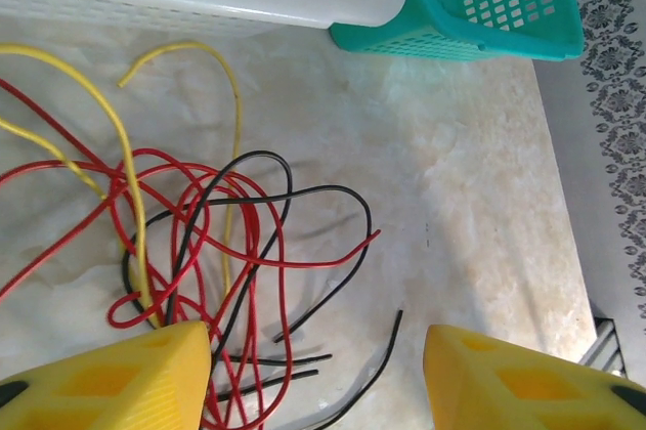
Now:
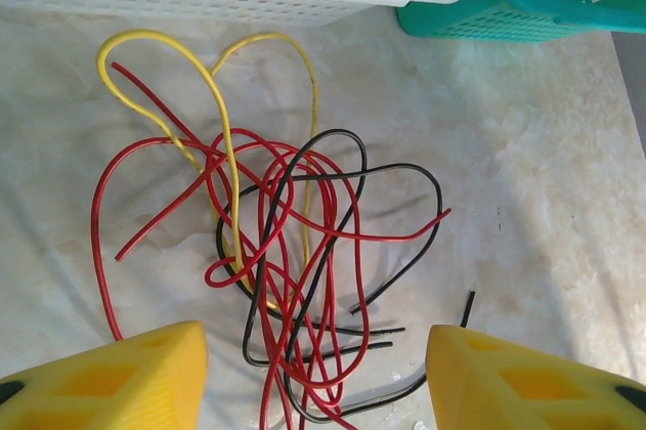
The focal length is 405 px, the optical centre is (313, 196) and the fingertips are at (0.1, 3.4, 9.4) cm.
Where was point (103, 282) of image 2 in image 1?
out of view
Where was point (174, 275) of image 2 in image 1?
[70, 315]
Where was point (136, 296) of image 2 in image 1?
[21, 343]
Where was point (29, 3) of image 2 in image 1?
out of view
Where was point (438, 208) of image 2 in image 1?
[368, 229]
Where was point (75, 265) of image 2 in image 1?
out of view
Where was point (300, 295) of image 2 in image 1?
[217, 329]
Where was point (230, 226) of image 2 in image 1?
[136, 258]
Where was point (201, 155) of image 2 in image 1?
[103, 178]
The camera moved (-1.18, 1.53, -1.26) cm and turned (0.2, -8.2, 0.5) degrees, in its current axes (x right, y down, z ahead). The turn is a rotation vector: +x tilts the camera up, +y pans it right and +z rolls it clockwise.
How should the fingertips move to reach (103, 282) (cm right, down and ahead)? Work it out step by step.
In image 1: out of view, so can't triangulate
Depth ≈ 18.9 cm
Right of the camera = (x - centre x) · depth / focal length = (103 - 313) · 18.9 / 405 = -9.8 cm
Down from the camera = (y - centre y) · depth / focal length = (282 - 196) · 18.9 / 405 = 4.0 cm
Offset = (right, down, depth) - fingertips = (-9.8, 4.0, 18.9) - (0.1, 3.4, 9.4) = (-9.9, 0.6, 9.5) cm
Would the fingertips close on that exact spot? no
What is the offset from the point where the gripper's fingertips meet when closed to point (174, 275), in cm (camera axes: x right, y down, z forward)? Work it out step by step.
In image 1: (70, 315)
Lens distortion: small
Corrected for the turn = (70, 315) rotated by (-0.2, 8.2, -0.5) degrees = (144, 310)
Shift in y = 310 - 275 = 35 px
Pixels from centre = 310 - 196 = 114 px
Depth = (focal length · move down - pixels from centre · move ahead) / shift = (405 · 1.53 - 114 · (-1.26)) / 35 = (619.65 - (-143.64)) / 35 = 763.29 / 35 = 21.8 cm
Right of the camera = (x - centre x) · depth / focal length = (174 - 313) · 21.8 / 405 = -7.5 cm
Down from the camera = (y - centre y) · depth / focal length = (275 - 196) · 21.8 / 405 = 4.3 cm
Offset = (right, down, depth) - fingertips = (-7.5, 4.3, 21.8) - (0.1, 3.4, 9.4) = (-7.6, 0.9, 12.4) cm
Would the fingertips close on that exact spot? no
